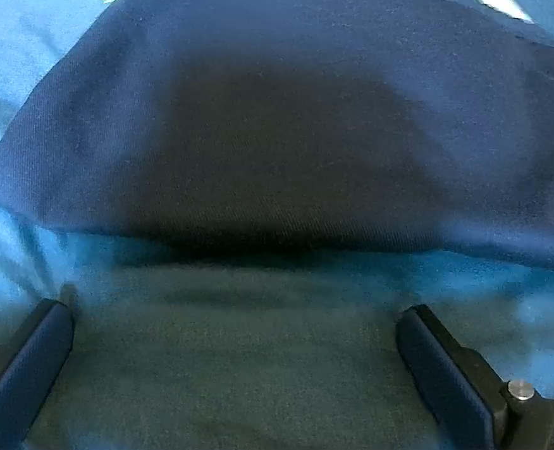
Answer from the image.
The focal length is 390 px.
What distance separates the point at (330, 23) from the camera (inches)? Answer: 7.4 in
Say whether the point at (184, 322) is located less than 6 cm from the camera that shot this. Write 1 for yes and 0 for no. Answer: 0
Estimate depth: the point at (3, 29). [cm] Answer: 15.1 cm
